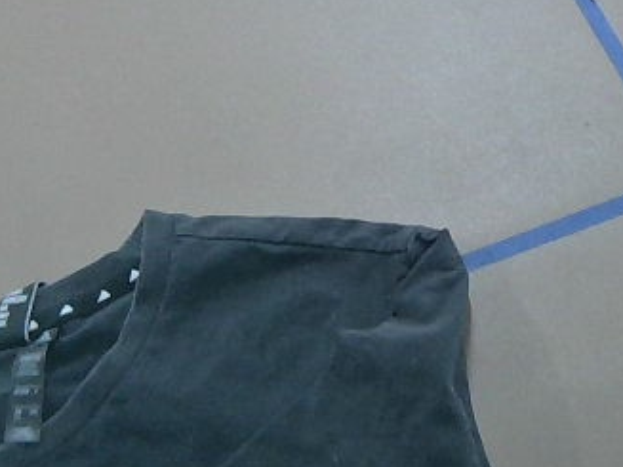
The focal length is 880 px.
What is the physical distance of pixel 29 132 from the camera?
539mm

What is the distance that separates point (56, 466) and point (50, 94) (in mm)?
233

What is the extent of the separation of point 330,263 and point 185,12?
210 mm

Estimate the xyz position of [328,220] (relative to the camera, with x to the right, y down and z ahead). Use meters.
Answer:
(0.009, -0.007, 0.454)

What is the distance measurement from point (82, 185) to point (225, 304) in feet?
0.41

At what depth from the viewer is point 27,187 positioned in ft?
1.70

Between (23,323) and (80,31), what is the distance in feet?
0.66

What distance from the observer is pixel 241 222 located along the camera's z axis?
46.4 cm

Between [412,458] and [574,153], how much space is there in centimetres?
17.8

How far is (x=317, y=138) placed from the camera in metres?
0.49

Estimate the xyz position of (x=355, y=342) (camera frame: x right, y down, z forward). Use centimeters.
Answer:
(2.1, 5.1, 41.3)

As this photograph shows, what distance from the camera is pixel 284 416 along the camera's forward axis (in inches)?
16.16

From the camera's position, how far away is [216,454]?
410 millimetres

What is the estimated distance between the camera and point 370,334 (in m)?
0.41

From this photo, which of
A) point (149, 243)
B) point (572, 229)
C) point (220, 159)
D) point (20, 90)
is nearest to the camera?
point (572, 229)

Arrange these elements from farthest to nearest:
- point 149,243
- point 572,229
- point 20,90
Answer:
point 20,90, point 149,243, point 572,229

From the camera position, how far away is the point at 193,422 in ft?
1.38

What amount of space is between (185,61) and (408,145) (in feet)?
0.50

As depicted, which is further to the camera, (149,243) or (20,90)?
(20,90)

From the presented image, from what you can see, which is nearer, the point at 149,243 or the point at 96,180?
the point at 149,243

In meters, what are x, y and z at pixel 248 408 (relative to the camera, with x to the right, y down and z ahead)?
(-0.029, 0.083, 0.417)

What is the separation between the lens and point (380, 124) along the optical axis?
0.48 meters

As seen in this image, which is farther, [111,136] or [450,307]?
[111,136]
